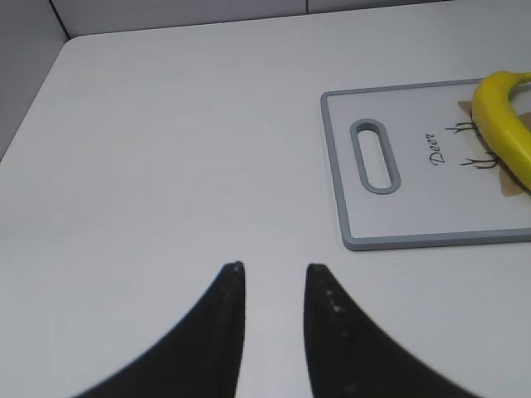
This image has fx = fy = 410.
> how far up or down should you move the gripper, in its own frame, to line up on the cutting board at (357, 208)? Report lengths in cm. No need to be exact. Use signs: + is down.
+9
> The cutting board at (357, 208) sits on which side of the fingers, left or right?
right
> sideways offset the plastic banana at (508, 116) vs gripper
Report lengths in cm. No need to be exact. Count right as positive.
+24
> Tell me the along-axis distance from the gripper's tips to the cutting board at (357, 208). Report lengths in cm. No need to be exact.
26
